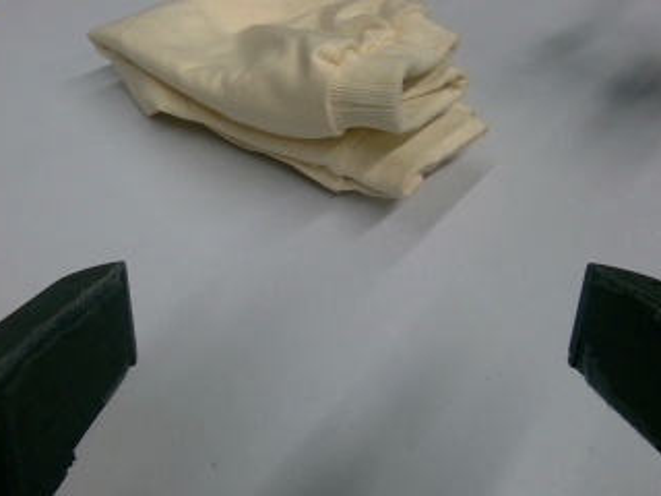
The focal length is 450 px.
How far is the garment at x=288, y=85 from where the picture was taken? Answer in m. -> 0.181 m
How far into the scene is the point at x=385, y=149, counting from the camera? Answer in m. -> 0.205 m
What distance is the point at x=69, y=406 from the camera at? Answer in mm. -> 64 mm
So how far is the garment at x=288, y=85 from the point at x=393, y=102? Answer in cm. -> 4.4 cm
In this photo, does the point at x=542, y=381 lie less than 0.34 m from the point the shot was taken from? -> yes
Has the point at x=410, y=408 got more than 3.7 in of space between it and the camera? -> yes
